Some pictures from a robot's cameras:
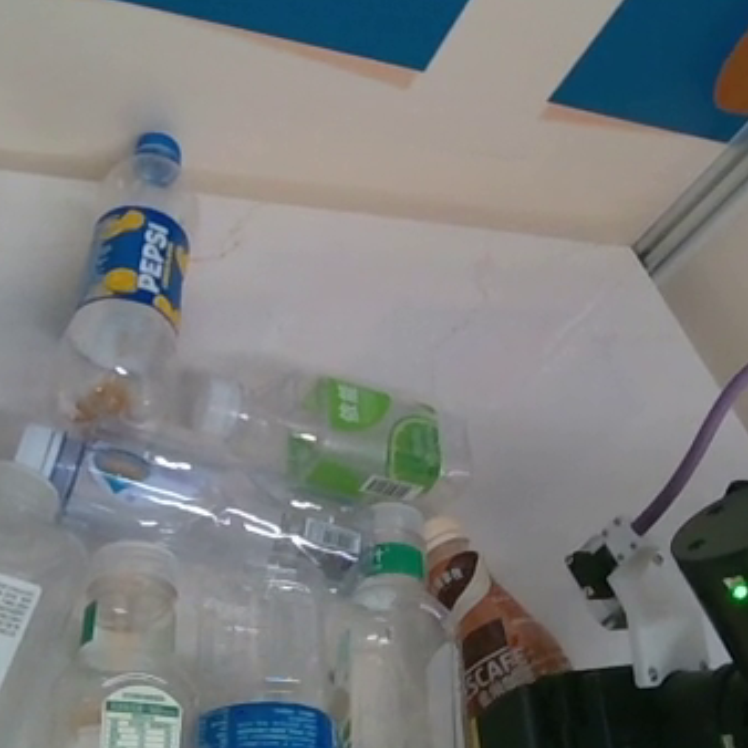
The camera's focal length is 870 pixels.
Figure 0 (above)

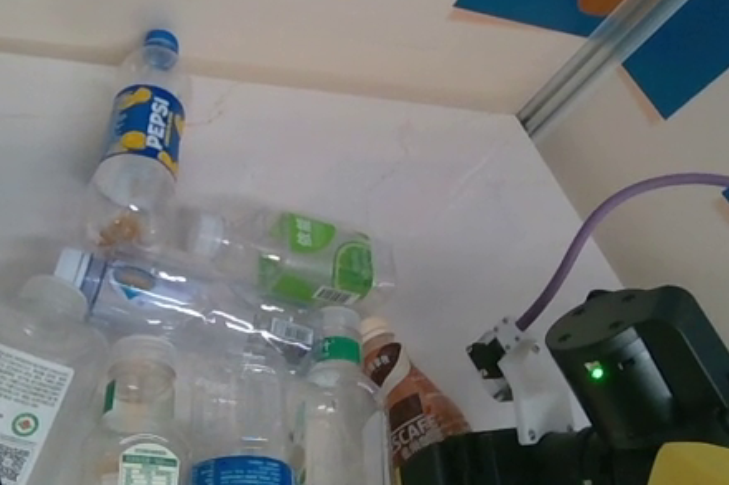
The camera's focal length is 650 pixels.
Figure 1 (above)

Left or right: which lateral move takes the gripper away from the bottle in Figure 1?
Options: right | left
right
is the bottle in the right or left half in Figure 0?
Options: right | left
left
